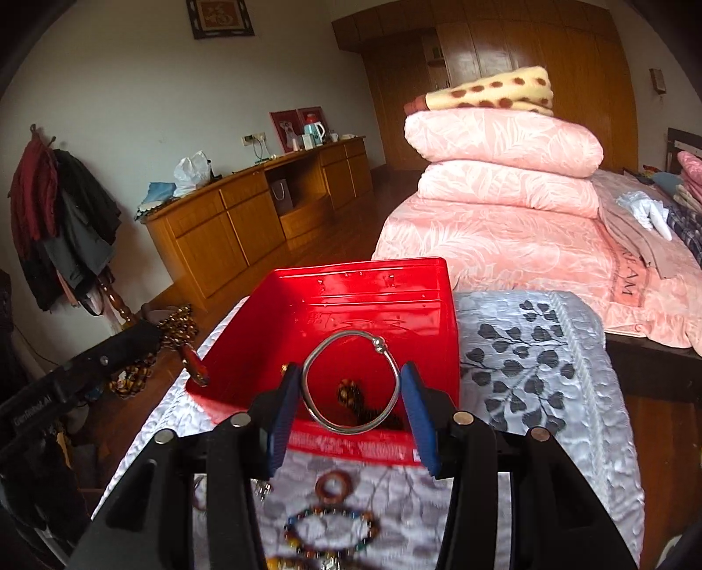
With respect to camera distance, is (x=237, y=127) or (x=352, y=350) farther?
(x=237, y=127)

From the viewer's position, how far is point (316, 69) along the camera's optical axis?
7.598ft

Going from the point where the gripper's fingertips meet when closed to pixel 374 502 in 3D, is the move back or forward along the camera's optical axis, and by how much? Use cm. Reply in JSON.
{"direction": "forward", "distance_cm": 4.2}

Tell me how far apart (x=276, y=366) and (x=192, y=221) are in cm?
138.3

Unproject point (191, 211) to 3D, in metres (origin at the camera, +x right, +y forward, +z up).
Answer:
(-0.909, 1.291, 0.499)

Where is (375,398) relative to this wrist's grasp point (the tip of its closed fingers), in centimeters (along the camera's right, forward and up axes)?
(2.3, 12.5, -6.2)

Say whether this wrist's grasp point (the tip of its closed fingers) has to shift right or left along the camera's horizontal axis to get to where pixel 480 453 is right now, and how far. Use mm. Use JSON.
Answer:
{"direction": "right", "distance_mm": 35}

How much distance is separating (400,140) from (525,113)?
134.03 inches

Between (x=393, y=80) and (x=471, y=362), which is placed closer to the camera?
(x=471, y=362)

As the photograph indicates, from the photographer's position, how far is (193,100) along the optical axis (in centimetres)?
140.0

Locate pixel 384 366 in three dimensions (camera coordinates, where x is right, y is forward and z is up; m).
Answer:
(0.036, 0.286, -0.074)

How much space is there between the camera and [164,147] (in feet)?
4.440

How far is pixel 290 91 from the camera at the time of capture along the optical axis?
7.008 ft

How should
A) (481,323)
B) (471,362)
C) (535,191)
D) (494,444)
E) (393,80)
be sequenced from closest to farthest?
(494,444)
(471,362)
(481,323)
(535,191)
(393,80)

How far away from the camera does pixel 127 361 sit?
10.4 centimetres

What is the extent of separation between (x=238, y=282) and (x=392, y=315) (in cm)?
150.9

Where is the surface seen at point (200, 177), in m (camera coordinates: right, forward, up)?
(-0.936, 1.362, 0.755)

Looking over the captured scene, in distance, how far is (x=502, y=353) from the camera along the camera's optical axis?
0.261m

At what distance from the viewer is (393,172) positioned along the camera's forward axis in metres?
3.778

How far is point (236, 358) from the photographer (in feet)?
0.986

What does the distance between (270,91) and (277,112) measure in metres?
0.237

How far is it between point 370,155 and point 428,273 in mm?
3724

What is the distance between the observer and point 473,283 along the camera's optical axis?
662 millimetres

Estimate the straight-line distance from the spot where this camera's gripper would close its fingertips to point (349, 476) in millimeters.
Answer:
132

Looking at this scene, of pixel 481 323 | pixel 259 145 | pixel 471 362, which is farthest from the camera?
pixel 259 145

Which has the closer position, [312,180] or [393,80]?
[312,180]

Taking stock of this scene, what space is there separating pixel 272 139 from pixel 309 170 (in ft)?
1.754
